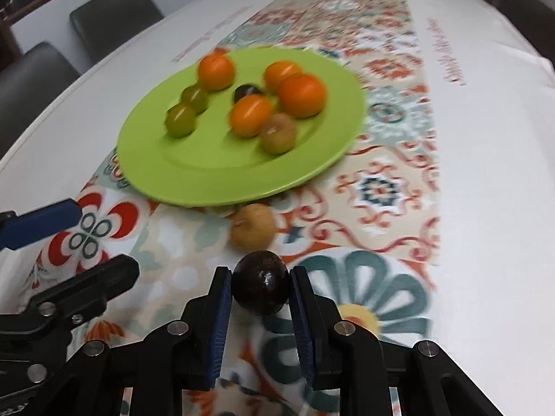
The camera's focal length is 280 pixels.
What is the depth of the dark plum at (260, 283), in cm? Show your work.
True span ≈ 2.8 cm
Opposite edges: (259, 250), (261, 316)
Span in pixels = √((261 - 259)² + (316 - 250)²) = 66 px
Distance = focal length · true span / span in pixels = 280 · 2.8 / 66 = 11.9 cm
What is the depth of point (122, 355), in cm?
6.9
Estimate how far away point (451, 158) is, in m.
0.18
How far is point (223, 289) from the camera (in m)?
0.10
